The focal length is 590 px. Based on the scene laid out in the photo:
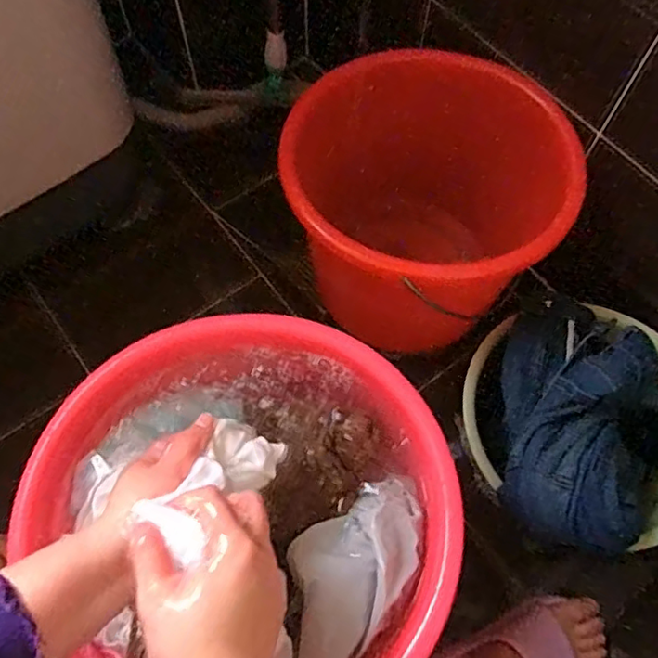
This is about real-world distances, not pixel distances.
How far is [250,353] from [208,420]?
142mm

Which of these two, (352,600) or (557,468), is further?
(557,468)

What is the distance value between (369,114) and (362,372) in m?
0.372

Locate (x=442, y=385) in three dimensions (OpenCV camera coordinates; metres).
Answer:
(0.171, 0.085, 0.893)

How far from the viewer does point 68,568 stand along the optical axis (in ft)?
1.131

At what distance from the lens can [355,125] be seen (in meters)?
0.769

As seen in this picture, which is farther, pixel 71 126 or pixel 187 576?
pixel 71 126

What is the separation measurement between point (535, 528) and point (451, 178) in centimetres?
43.8

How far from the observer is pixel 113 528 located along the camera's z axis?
0.366 meters

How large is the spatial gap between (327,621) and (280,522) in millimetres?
93

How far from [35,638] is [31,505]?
20.6 cm

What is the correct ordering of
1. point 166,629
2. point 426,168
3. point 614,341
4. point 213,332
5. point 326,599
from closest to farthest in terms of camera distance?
point 166,629 < point 326,599 < point 213,332 < point 614,341 < point 426,168

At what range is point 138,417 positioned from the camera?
56.5 cm

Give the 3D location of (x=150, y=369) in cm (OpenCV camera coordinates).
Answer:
(-17.2, 3.9, 57.0)

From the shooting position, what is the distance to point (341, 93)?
74.6 cm

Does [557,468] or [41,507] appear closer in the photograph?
[41,507]

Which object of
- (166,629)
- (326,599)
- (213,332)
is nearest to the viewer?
(166,629)

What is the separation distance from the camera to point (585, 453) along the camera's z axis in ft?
2.042

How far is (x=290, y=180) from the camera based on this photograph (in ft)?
2.231

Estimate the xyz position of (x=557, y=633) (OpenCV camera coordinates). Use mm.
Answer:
(268, 357, 696)

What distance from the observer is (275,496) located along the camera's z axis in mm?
543

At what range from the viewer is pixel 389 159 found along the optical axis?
0.788m

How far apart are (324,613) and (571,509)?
0.297 meters
